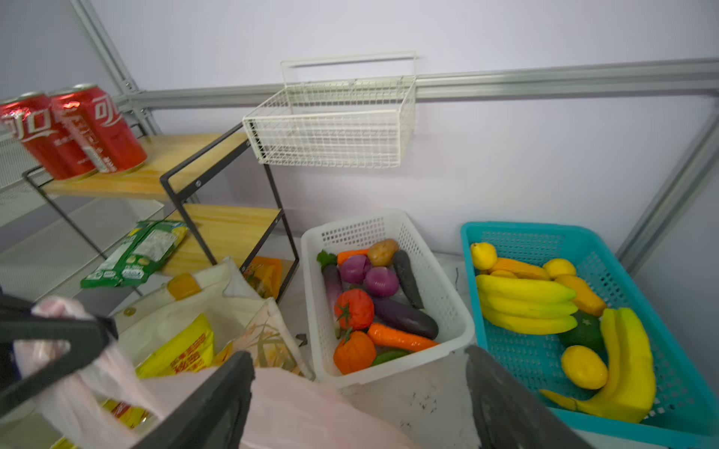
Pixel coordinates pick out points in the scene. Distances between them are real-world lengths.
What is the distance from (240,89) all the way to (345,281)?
1.510 feet

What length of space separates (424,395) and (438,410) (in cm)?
2.7

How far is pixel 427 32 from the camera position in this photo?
410 mm

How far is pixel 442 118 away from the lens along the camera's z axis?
487mm

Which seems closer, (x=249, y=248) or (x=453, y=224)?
(x=249, y=248)

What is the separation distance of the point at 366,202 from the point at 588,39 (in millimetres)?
476

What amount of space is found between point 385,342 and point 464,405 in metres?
0.152

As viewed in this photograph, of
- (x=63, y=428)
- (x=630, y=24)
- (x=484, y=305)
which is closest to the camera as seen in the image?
(x=63, y=428)

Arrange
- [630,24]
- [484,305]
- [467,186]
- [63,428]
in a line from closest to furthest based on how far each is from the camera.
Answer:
[63,428], [630,24], [484,305], [467,186]

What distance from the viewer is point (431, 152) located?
534 millimetres

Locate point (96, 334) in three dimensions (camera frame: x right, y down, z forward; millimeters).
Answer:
(-143, 61, 139)

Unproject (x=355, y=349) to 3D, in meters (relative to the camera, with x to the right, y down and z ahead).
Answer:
(0.001, 0.208, 0.424)

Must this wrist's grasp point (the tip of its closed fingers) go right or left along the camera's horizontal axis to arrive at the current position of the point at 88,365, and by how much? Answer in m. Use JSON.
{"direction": "left", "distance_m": 0.148}

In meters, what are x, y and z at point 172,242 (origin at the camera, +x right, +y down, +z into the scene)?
(-0.366, 0.047, 0.506)

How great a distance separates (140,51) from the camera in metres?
0.593

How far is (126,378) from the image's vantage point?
0.150 metres

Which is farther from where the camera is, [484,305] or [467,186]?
[467,186]

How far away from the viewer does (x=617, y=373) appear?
0.371m

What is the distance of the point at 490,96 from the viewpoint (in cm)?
44.0

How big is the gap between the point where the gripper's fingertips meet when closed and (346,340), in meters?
0.387

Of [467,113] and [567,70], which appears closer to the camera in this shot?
[567,70]

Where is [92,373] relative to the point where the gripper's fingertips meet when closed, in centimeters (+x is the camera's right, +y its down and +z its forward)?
(-15.1, 3.4, 5.1)

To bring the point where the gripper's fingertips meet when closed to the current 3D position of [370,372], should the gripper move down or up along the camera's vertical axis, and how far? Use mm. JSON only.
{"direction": "down", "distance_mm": 162}

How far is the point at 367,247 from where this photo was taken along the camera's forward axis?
66.7 cm

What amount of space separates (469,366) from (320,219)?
0.678 meters

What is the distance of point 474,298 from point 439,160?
26.8 centimetres

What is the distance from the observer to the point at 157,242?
0.490 metres
